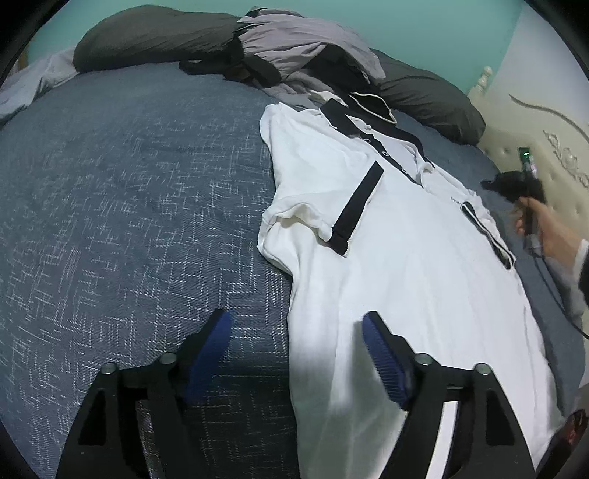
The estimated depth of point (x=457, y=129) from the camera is 73.1cm.
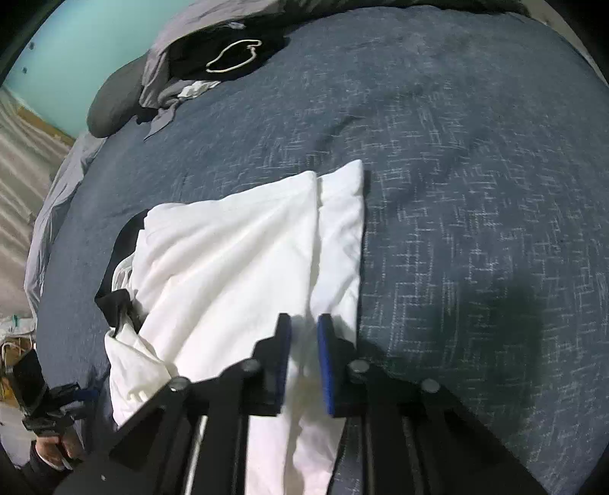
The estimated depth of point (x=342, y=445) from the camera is 10.1cm.
